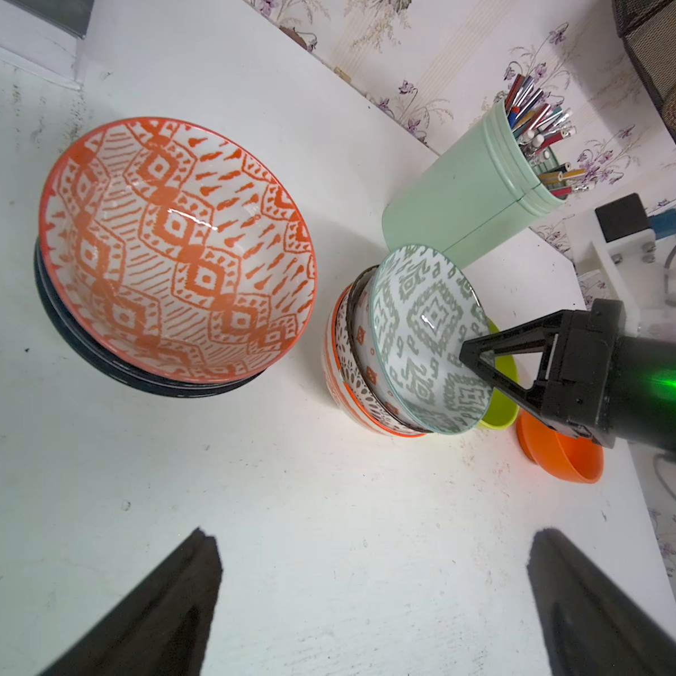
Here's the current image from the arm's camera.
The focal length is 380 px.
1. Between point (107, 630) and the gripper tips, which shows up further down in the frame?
Point (107, 630) is further down in the frame.
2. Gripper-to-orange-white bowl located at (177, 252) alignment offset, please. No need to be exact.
For a straight-on approach to the orange-white bowl located at (177, 252), shift the end effector 11 cm to the left and 3 cm up.
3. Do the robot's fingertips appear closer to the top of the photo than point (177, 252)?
No.
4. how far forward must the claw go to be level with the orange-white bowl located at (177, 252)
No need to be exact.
The along-axis distance from the fingertips to the orange-white bowl located at (177, 252) works out to 14 cm.
